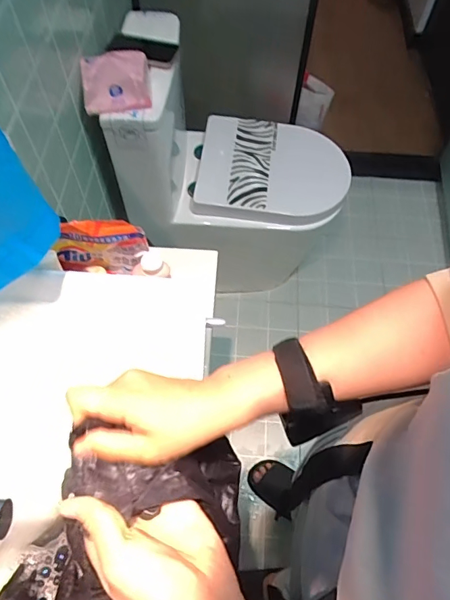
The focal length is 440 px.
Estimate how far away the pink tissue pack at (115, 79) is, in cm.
90.1
